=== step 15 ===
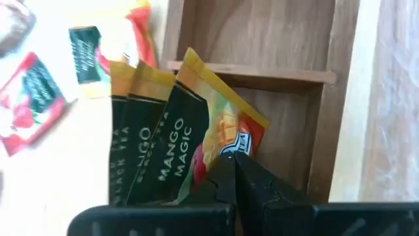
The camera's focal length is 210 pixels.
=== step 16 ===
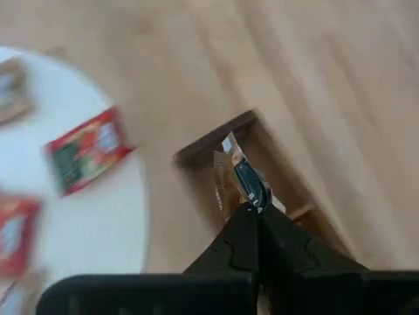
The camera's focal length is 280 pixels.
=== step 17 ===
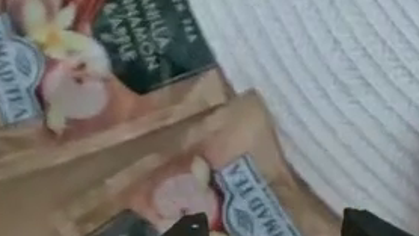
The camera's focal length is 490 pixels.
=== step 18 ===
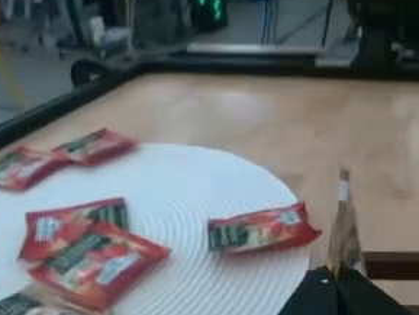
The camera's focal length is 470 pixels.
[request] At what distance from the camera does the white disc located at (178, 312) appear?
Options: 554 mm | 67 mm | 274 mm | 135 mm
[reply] 274 mm
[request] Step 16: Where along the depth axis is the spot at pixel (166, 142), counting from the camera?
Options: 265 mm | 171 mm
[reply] 265 mm
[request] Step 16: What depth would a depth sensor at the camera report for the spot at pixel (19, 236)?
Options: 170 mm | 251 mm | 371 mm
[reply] 251 mm
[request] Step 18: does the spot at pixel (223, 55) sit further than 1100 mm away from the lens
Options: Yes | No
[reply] No
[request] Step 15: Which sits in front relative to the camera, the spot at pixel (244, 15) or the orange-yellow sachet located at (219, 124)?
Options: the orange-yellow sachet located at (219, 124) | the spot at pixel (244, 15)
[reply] the orange-yellow sachet located at (219, 124)
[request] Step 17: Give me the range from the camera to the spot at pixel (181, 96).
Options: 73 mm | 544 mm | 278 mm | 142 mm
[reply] 142 mm
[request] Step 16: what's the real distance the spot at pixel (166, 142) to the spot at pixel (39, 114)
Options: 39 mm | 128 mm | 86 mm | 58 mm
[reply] 128 mm
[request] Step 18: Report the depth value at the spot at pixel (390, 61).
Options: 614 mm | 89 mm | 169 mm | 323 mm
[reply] 614 mm
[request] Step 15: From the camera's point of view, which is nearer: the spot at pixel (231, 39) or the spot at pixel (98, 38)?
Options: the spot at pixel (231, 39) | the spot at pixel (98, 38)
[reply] the spot at pixel (231, 39)
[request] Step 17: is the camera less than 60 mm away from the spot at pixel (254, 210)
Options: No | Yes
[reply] No
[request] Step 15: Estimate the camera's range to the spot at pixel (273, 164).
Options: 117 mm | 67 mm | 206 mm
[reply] 117 mm
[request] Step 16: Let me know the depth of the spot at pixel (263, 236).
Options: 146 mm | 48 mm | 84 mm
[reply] 84 mm
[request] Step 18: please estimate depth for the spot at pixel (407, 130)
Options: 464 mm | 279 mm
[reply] 464 mm
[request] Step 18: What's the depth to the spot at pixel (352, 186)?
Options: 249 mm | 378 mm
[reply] 378 mm
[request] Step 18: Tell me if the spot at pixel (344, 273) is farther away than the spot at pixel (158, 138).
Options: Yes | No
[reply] No
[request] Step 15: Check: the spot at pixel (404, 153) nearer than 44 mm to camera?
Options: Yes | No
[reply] No
